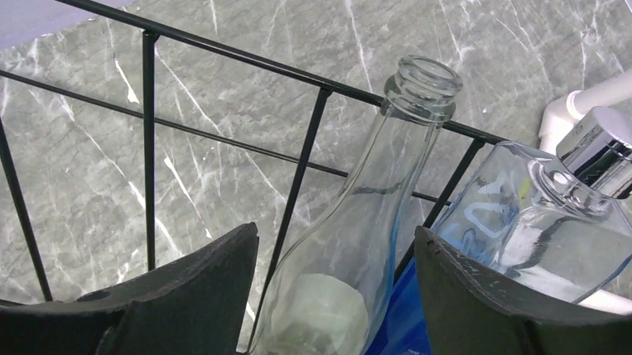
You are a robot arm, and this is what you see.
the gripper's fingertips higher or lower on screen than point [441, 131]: lower
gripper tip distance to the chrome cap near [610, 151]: 11.0 cm
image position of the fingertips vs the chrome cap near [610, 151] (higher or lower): lower
